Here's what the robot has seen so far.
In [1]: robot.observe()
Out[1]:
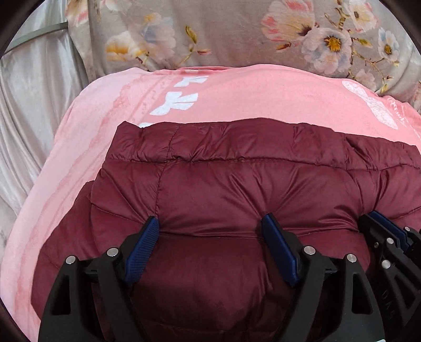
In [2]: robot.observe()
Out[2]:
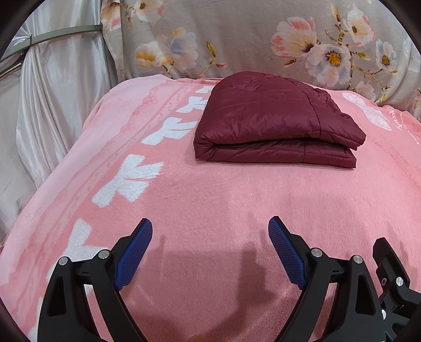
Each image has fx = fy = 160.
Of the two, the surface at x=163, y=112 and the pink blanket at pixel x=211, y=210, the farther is the surface at x=163, y=112.
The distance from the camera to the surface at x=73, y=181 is 9.6 inches.
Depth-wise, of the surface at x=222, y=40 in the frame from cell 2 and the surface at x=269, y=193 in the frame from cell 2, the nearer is the surface at x=269, y=193 in the frame from cell 2.
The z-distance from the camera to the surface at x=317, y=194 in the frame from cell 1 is 4.1 inches.
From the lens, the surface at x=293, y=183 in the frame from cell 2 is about 6.9 inches away.
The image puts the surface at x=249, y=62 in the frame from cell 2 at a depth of 19.1 inches.
